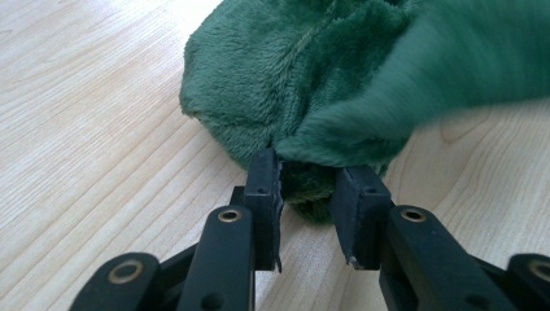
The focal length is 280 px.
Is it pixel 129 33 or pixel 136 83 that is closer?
pixel 136 83

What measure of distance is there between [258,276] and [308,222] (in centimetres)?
3.1

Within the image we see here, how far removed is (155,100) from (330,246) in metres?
0.12

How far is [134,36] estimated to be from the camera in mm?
189

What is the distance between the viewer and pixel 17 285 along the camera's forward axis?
0.12 metres

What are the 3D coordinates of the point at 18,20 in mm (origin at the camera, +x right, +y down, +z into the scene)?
(-187, -99, 205)

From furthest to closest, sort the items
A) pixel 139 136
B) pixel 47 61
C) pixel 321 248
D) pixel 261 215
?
pixel 47 61 → pixel 139 136 → pixel 321 248 → pixel 261 215

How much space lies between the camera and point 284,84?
9.0 cm

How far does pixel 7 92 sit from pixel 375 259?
0.23 meters

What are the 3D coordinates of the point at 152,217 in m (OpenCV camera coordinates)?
(-0.057, 0.029, 0.131)

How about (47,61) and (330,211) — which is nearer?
(330,211)

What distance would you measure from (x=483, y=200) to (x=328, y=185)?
83 millimetres

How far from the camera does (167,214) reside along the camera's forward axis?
13.1cm

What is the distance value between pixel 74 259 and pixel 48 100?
0.10m

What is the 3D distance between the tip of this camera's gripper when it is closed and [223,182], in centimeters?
4.2

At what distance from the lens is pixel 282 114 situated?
92 millimetres

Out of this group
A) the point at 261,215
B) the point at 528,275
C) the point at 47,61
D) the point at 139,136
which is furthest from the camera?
the point at 47,61

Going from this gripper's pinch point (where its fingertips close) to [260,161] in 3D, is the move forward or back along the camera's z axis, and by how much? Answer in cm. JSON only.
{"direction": "back", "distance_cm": 2.6}

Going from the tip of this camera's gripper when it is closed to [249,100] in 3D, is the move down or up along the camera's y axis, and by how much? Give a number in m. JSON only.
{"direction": "up", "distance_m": 0.025}

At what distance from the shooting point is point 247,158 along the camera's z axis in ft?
0.32

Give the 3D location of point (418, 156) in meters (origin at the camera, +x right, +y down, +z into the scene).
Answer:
(0.070, 0.000, 0.137)

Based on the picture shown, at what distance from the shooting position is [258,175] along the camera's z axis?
8.1 cm

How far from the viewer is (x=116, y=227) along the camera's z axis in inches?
5.12

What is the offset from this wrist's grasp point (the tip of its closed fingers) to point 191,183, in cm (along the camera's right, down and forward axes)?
(-5.1, 0.6, 2.4)

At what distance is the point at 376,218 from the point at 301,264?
5.5 centimetres

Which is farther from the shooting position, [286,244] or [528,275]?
[286,244]

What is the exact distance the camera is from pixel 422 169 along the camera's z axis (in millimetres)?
133
